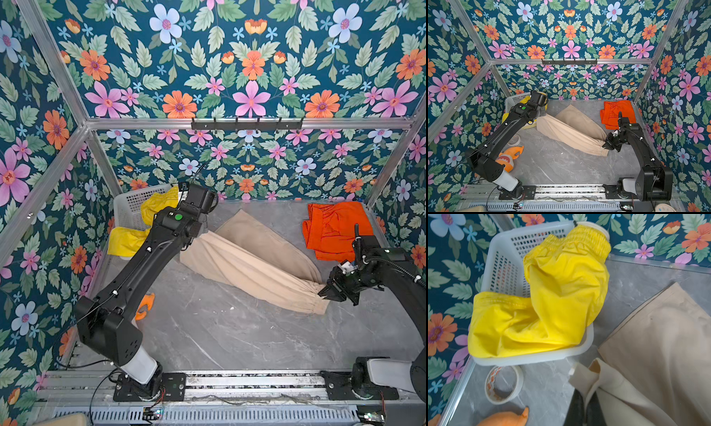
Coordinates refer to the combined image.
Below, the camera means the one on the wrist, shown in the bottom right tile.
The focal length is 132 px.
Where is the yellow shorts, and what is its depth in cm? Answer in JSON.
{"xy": [560, 298], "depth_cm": 24.9}
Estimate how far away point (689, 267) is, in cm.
42.3
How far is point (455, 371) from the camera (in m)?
0.407
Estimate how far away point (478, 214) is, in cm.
39.1
